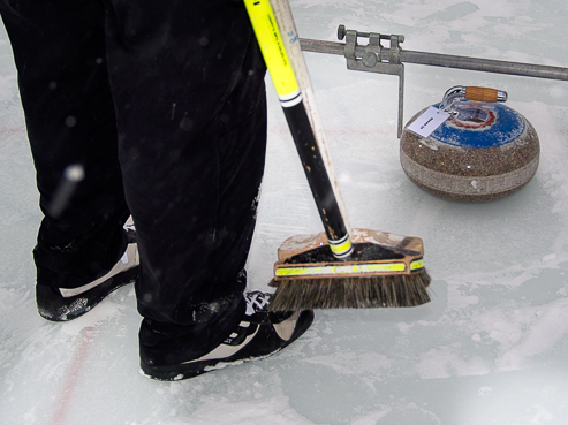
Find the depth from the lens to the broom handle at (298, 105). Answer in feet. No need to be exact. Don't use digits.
five feet
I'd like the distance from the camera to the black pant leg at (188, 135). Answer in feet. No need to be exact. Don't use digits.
five feet
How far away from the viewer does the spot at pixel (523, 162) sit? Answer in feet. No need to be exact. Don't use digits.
seven feet
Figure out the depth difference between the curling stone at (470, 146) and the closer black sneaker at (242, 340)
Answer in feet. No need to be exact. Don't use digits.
one foot
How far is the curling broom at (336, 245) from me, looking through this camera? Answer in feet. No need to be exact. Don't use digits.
six feet
